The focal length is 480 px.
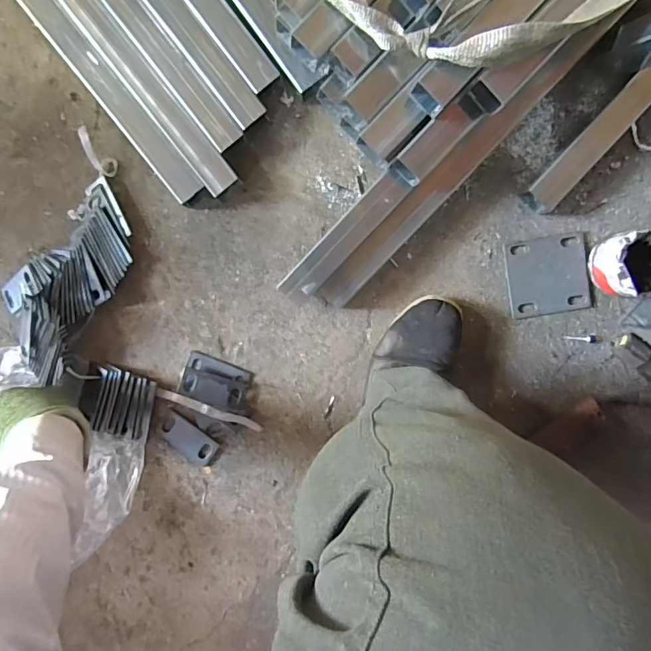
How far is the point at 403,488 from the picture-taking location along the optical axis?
19.6 centimetres

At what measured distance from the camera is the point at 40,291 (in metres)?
0.623

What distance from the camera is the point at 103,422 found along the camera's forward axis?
0.659 meters

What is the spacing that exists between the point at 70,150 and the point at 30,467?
44.5 cm

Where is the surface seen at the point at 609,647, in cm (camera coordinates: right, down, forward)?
(8.4, 9.5, 14.1)

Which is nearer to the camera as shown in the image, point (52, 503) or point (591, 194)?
point (52, 503)

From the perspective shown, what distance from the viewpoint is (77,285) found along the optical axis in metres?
0.639

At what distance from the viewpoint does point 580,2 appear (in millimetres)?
496

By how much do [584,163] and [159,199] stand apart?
565 mm

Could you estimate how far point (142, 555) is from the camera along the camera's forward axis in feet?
2.269

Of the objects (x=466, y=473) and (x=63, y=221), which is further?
(x=63, y=221)

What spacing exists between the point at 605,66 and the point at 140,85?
23.62 inches

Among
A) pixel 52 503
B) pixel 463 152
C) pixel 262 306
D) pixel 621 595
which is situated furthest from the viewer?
pixel 262 306

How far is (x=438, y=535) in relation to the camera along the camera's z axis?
0.557ft

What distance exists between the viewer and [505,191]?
644 mm

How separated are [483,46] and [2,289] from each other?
672 millimetres

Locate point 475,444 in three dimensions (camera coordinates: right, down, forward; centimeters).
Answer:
(6.3, 5.0, 19.9)

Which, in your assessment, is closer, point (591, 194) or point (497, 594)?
point (497, 594)

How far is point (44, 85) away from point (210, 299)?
1.229ft

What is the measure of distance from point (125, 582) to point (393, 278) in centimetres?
58.6

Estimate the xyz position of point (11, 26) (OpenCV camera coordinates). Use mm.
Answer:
(-431, -410, 653)

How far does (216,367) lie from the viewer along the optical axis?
0.663 m

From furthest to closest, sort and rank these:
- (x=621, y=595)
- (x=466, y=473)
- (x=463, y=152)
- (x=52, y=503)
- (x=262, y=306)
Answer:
(x=262, y=306)
(x=463, y=152)
(x=52, y=503)
(x=466, y=473)
(x=621, y=595)
